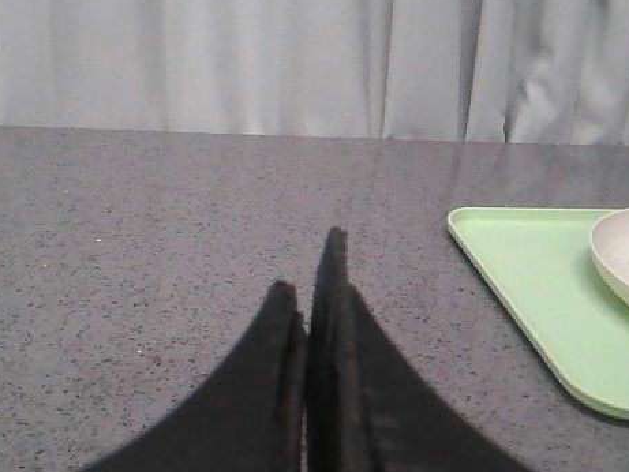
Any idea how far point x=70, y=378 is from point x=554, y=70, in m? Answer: roughly 0.688 m
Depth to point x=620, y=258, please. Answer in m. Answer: roughly 0.561 m
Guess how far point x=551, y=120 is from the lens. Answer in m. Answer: roughly 0.857 m
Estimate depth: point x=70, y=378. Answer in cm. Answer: roughly 38.7 cm
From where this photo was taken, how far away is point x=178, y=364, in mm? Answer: roughly 404 mm
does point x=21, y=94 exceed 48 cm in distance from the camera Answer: yes
